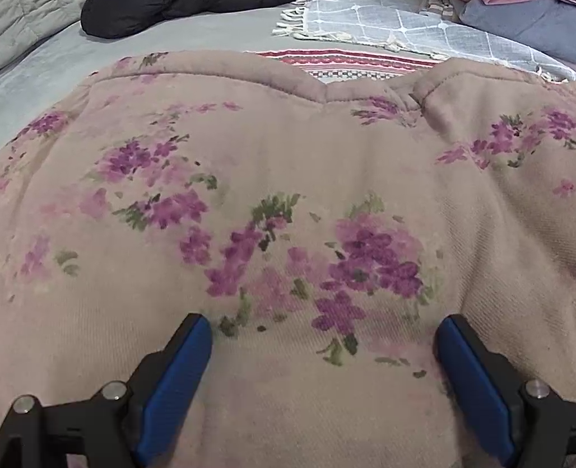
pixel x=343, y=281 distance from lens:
117 millimetres.
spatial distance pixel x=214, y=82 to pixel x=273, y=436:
213 millimetres.
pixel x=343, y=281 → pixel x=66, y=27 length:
964 millimetres.
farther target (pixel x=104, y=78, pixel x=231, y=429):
Pixel x=104, y=78.
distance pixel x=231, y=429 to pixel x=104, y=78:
287 millimetres.
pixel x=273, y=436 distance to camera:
86 millimetres.
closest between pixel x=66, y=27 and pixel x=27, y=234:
Pixel x=27, y=234.
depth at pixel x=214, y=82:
217 millimetres.
